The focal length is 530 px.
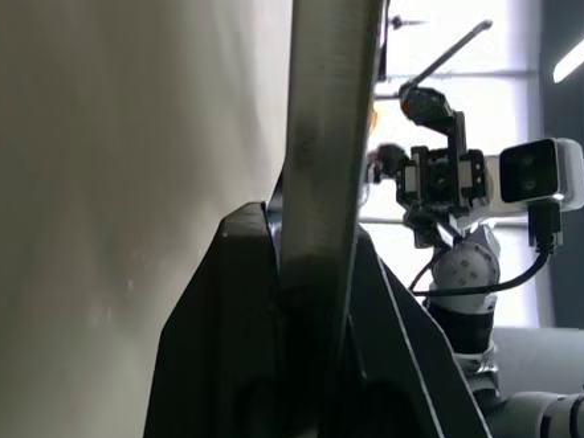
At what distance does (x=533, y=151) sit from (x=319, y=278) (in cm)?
36.7

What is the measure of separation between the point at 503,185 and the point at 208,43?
29.1 cm

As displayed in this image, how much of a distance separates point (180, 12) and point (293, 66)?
0.339 ft

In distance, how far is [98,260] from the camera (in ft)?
0.35

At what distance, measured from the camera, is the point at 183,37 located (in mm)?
149

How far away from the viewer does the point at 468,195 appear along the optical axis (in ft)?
1.35

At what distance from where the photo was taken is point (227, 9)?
0.19 metres

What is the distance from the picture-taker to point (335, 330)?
0.211 ft

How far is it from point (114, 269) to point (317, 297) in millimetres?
65

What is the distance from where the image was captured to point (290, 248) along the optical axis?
63 millimetres

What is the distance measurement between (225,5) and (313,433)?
0.16 meters

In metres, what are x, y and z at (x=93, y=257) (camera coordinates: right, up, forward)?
(-0.041, -0.008, 0.106)

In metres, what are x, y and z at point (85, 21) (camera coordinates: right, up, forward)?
(-0.042, 0.041, 0.101)

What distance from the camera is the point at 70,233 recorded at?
9.8cm

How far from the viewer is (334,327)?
64mm

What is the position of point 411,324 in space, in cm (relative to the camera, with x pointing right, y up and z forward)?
(1.5, -1.4, 7.1)

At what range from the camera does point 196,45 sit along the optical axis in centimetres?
15.8
